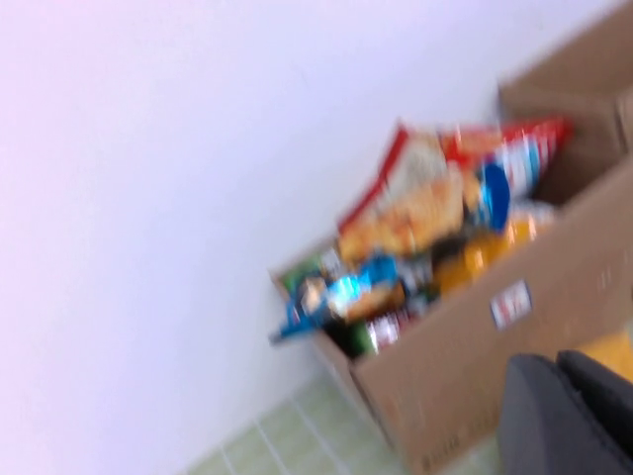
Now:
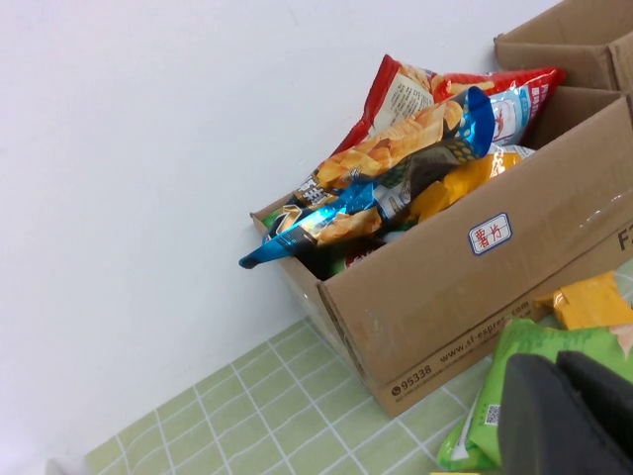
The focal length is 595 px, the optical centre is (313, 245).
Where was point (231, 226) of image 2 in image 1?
[249, 291]
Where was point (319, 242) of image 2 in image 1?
[347, 322]
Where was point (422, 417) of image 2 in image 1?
out of view
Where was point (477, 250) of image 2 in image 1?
[503, 322]
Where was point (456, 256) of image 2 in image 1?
[483, 330]
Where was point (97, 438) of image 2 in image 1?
out of view
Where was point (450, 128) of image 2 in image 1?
[469, 206]
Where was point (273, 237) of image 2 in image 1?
[297, 316]
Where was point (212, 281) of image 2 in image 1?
[232, 347]
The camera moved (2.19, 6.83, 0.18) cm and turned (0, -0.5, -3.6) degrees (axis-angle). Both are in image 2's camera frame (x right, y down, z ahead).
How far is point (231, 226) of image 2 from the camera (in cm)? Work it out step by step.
In image 1: (249, 291)
Lens distortion: small
Without the rotation = (249, 291) rotated by (0, 0.5, 3.6) degrees = (251, 287)
Shift in y = 287 - 226 = 61 px
Pixels from centre = 287 - 245 = 42 px
Depth = (focal length * move down - pixels from centre * move ahead) / shift = (595 * 6.83 - 42 * 0.18) / 61 = (4063.85 - 7.56) / 61 = 4056.29 / 61 = 66.5 cm
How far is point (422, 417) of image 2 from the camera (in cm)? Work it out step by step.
In image 1: out of view, so can't triangulate
Estimated depth: about 52.3 cm
